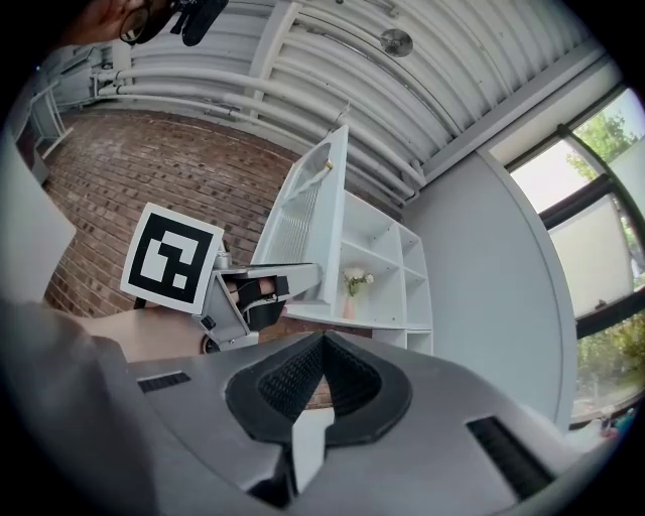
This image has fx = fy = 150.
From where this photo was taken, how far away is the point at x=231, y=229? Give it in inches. 28.6 inches
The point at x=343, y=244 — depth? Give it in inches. 25.6 inches
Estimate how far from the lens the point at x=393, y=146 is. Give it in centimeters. 136.7 centimeters
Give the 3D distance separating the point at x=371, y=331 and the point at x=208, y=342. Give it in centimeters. 99.7 centimeters
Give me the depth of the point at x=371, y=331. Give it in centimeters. 91.0 centimeters
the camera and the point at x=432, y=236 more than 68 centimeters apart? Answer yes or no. yes
